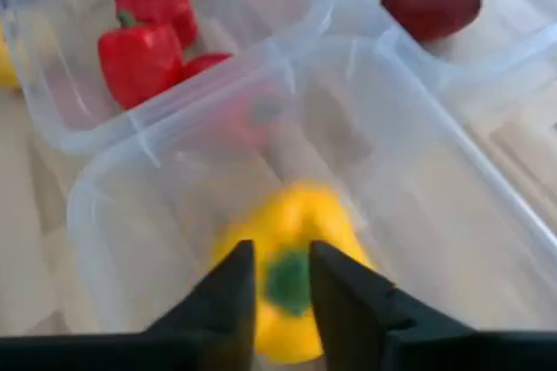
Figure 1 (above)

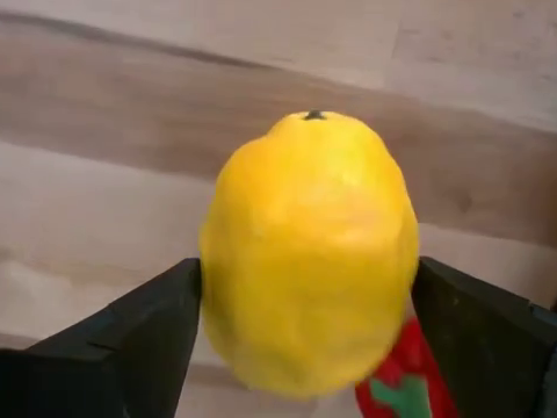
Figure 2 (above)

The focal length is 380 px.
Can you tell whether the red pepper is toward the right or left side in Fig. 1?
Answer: left
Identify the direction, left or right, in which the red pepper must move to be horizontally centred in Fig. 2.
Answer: left
